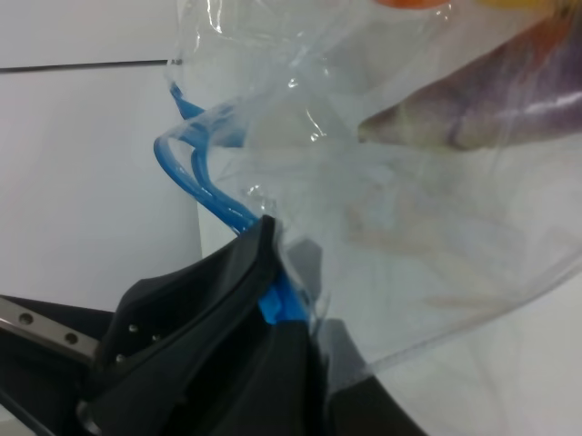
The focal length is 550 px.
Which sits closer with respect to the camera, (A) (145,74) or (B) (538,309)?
(B) (538,309)

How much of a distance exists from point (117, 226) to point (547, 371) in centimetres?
71.3

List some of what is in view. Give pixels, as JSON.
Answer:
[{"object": "clear crinkly bag", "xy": [427, 227]}, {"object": "blue zipper strip", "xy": [195, 173]}]

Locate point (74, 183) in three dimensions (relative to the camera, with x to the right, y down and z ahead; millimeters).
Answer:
(-320, -52, 814)

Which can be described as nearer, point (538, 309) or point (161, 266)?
point (538, 309)

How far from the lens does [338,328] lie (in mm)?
111

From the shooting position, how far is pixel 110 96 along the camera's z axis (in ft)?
2.604

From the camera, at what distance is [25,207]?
0.798m

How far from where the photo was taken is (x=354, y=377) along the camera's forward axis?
92 millimetres

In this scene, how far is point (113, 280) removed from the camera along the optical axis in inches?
35.30

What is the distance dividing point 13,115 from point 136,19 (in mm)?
212

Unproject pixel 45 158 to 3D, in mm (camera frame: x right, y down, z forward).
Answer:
(-349, -85, 786)

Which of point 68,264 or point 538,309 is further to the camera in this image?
point 68,264

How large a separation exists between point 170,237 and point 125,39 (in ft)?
1.025

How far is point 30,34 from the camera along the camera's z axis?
2.379ft

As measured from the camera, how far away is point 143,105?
0.817m

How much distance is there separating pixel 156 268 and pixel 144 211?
0.105 metres

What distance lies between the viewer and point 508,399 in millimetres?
310
